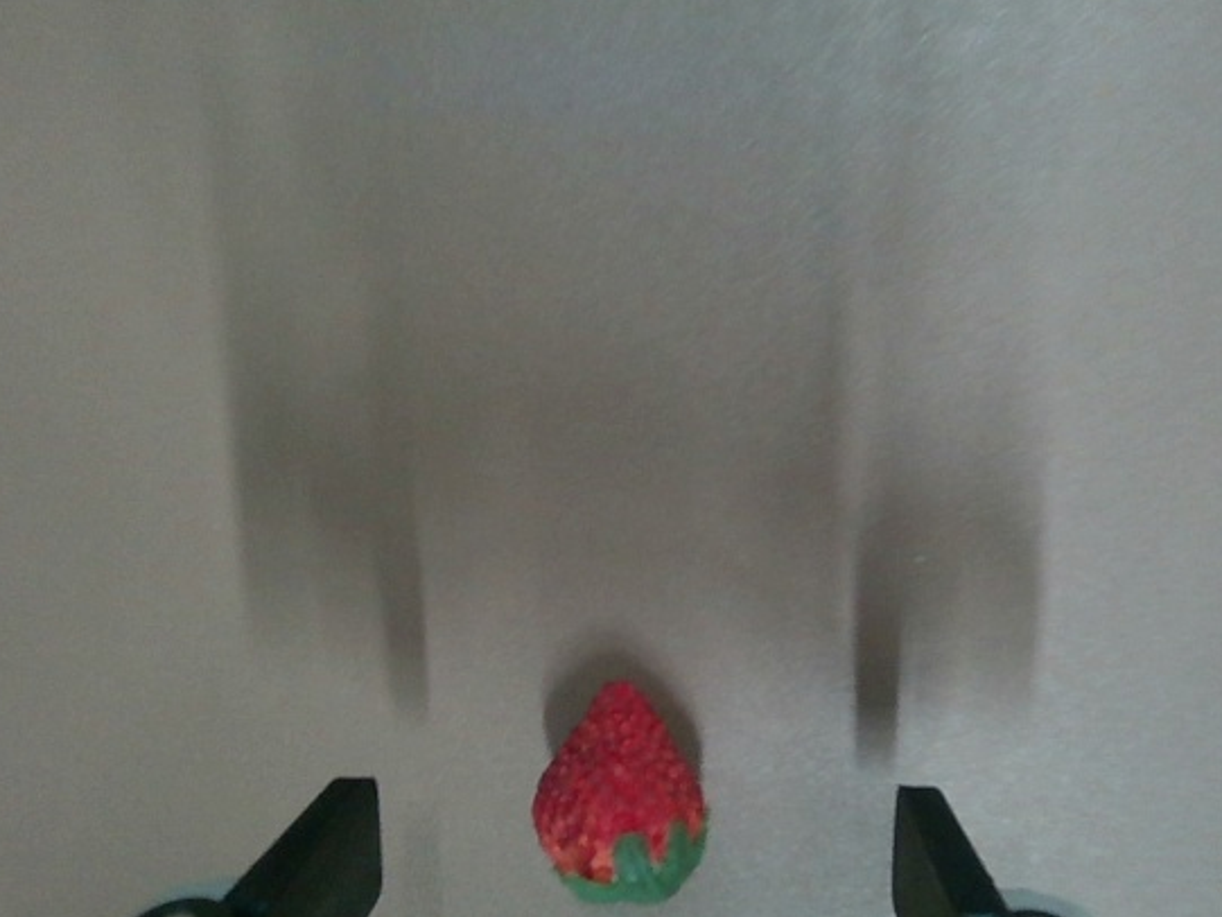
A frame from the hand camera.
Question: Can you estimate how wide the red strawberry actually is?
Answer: about 2.9 centimeters

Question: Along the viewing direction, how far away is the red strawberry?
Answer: about 14.8 centimeters

